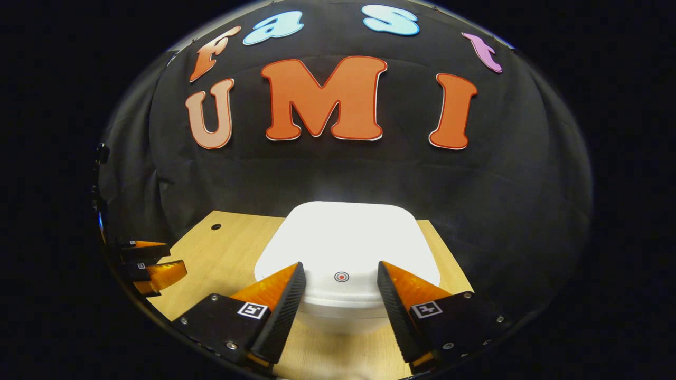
Which is the far one, point x=244, y=174 or the tabletop at x=222, y=253?
point x=244, y=174
How much further from the camera does point x=234, y=214 appear to be than point x=262, y=293? Roughly is fine. Write numbers in words.
twenty-seven inches
Identify whichever of point x=223, y=99 and point x=474, y=207 lies farther from the camera.
point x=474, y=207
Tell me the distance between the camera and point x=376, y=193. Roughly is fine. Write numbers in words.
twenty-four inches
If you measured straight from point x=223, y=99 to the tabletop at x=222, y=253 with a ruler, what would you get? Roughly is fine. Write numbers in words.
twenty-seven inches
